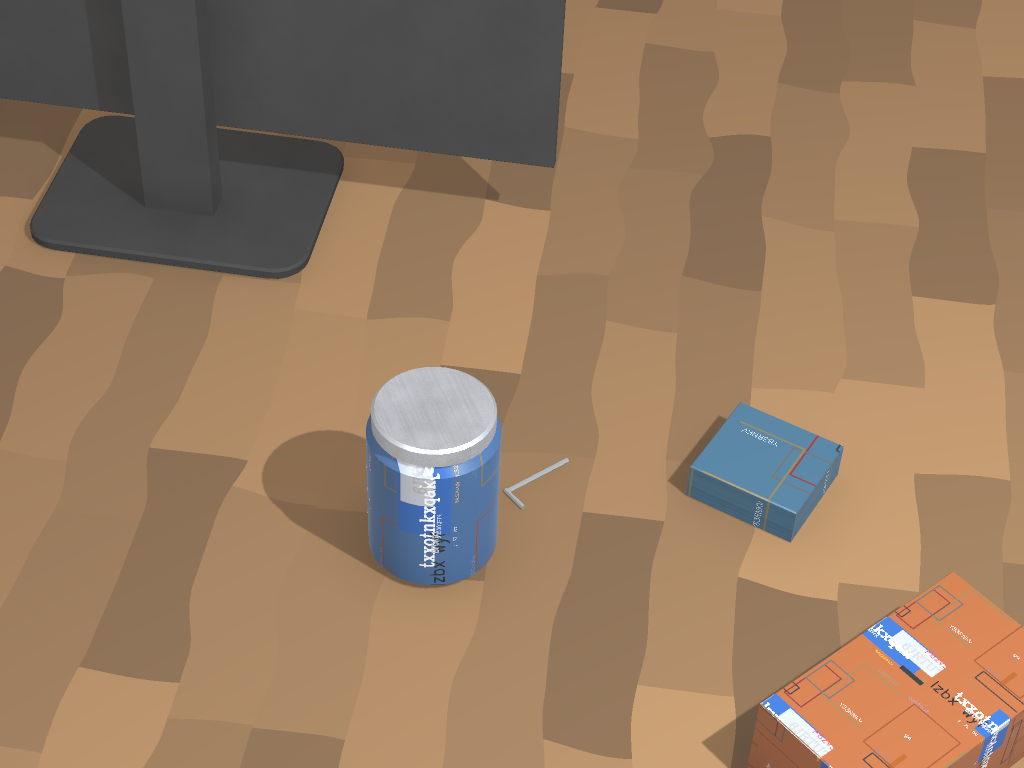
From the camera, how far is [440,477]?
3.909 ft

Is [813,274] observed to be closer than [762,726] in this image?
No

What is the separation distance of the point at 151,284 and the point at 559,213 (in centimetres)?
32.6

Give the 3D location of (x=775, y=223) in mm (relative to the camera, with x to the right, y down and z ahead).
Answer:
(210, -128, 1555)

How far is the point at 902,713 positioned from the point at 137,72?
0.725 metres

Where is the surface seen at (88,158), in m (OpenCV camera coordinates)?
(-0.340, -0.181, 1.568)

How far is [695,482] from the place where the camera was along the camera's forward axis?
1319 millimetres

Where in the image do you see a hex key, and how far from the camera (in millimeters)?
[530,479], 1335 millimeters

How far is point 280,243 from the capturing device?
1499 millimetres

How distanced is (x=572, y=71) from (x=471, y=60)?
299 mm

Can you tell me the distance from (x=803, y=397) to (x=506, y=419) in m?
0.217

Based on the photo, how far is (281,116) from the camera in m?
1.477

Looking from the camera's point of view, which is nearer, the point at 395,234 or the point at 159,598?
the point at 159,598

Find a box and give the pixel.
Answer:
(764, 471)

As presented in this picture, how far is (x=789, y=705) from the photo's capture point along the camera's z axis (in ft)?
3.688

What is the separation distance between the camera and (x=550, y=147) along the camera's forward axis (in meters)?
1.456

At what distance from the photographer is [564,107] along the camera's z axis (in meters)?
1.661

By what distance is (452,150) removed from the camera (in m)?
1.473

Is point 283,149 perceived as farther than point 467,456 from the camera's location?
Yes
